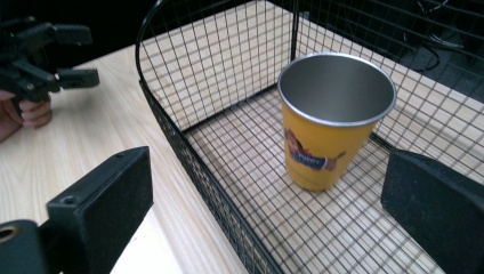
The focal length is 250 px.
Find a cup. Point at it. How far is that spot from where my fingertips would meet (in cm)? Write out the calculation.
Where the fingertips would meet: at (261, 151), depth ≈ 11.2 cm
Cup: at (331, 131), depth ≈ 16.6 cm
Forward = object depth - fingertip depth = 16.6 - 11.2 = 5.4 cm
Right of the fingertips ≈ 5.1 cm
Down from the fingertips ≈ -1.0 cm
Straight-line distance = √(forward² + right² + down²) = √(5.4² + 5.1² + (-1.0)²) = 7.5 cm
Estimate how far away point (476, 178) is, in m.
0.253
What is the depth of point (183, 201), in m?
0.265
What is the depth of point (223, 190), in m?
0.146
